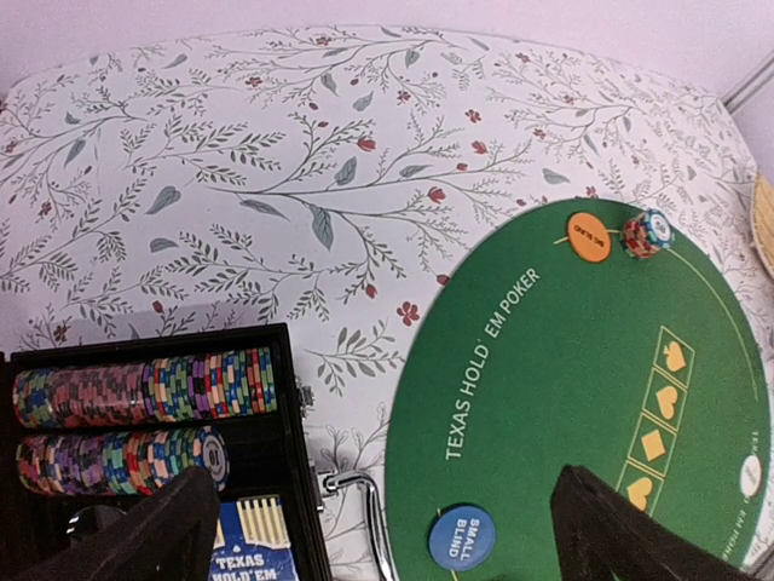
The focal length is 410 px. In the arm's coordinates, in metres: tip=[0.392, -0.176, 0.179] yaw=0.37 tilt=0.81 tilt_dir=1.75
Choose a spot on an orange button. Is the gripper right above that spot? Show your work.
Orange button: at (587, 233)
Spot straight below the gripper: (333, 453)
Gap right in the picture: about 0.223 m
Gap up in the picture: about 0.179 m
Picture right, in the arm's axes = (cos(yaw), sin(yaw)) = (cos(0.37), sin(0.37)) = (0.932, 0.362)
Picture up, in the arm's axes = (-sin(yaw), cos(yaw)) = (-0.362, 0.932)
Move = gap right * picture right + gap up * picture up = 0.223 * (0.932, 0.362) + 0.179 * (-0.362, 0.932) = (0.143, 0.248) m
New position = tip + move = (0.392, -0.176) + (0.143, 0.248) = (0.535, 0.072) m
Distance to move = sqrt(0.143^2 + 0.248^2) = 0.286 m
Lined up (within 0.02 m)? 0.286 >= 0.02, so no
